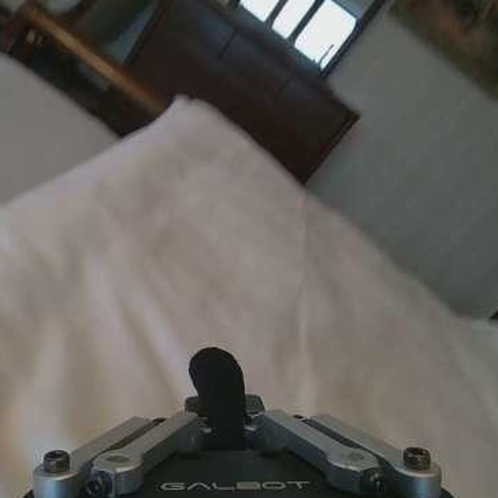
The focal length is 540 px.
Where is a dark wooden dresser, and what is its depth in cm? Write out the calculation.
Position in the image: (201, 48)
Edge pixels: (150, 20), (339, 138)
Size in the image = √((339 − 150)² + (138 − 20)²) = 223 px
Actual size ≈ 113.8 cm
Distance = focal length × actual size ÷ size in the image = 540 × 113.8 ÷ 223 = 275.6 cm
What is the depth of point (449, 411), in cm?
70.1
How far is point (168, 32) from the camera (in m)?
2.73
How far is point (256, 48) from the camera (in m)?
2.70
